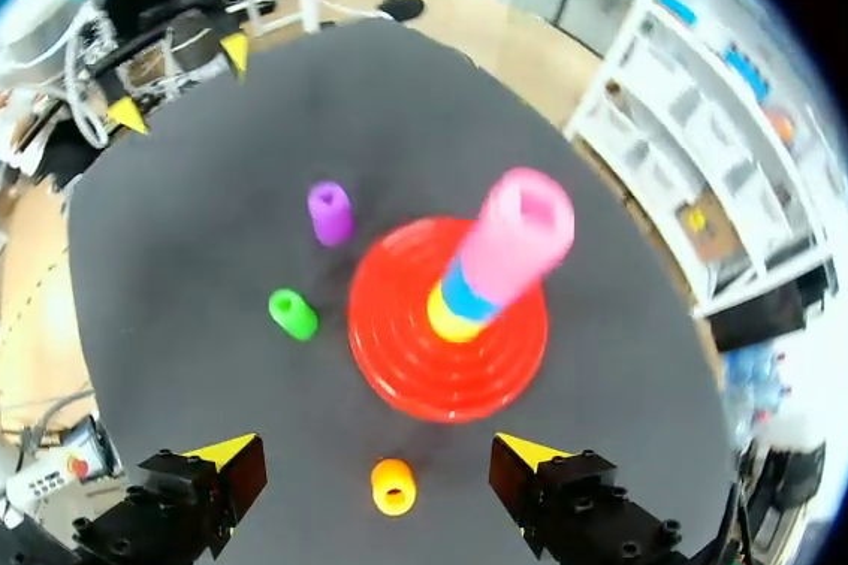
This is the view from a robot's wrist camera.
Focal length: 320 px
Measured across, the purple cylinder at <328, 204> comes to 3.0 cm.
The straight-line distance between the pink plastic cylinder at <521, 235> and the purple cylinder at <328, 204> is 17.7 cm.
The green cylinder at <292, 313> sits 20.9 cm from the camera.
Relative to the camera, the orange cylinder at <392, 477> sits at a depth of 19.7 cm.
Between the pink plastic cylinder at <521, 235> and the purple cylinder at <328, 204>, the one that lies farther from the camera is the purple cylinder.
